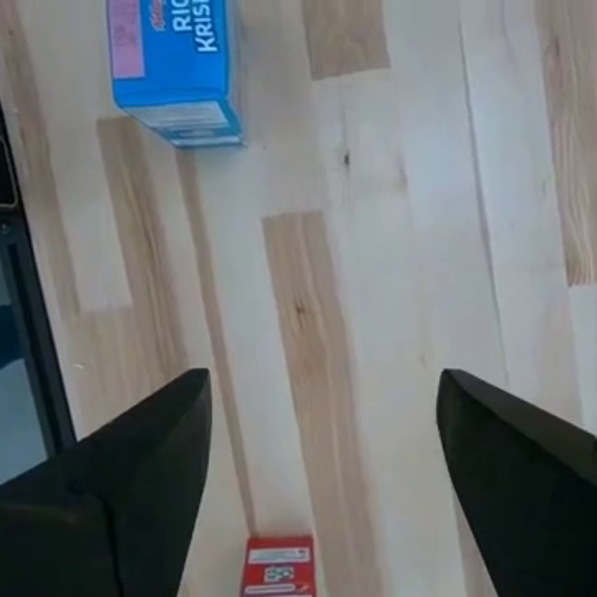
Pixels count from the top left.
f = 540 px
Based on the hand-eye camera, up or down to aim at the blue cereal box at x=169, y=52? up
Is moving up or moving down in the wrist cam view what aims the gripper at the red box at x=281, y=558? down
Quick one: lateral offset from the jaws to the blue cereal box at x=169, y=52? 0.051 m to the left
